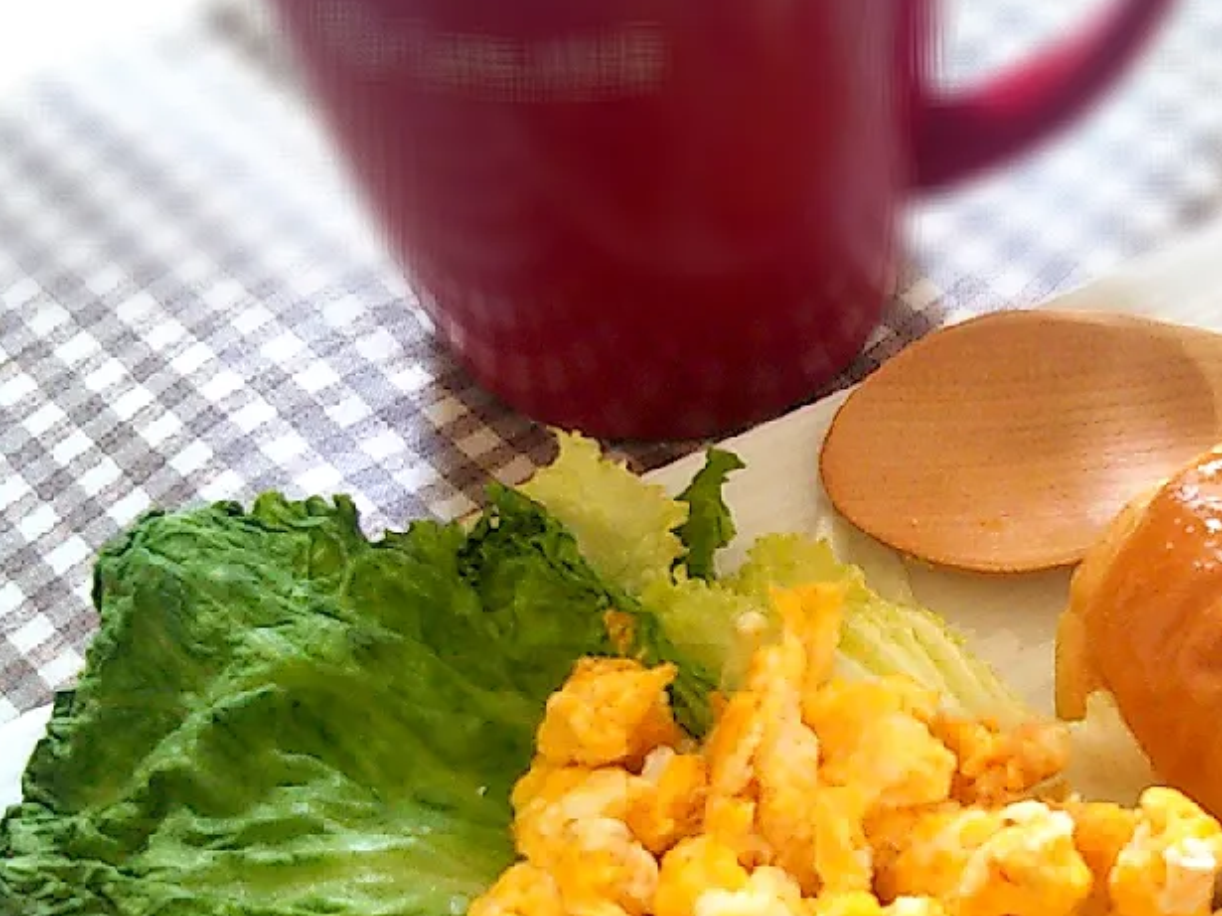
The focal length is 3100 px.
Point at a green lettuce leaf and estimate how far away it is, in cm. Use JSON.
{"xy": [742, 601], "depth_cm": 41.0}
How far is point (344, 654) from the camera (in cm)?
39.3
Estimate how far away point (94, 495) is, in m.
0.472
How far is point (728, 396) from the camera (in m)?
0.443
